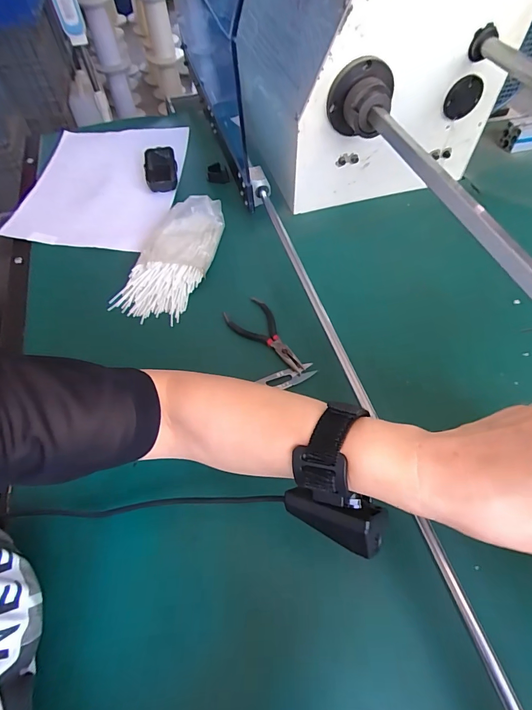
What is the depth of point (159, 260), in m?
0.500
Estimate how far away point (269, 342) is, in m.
0.456
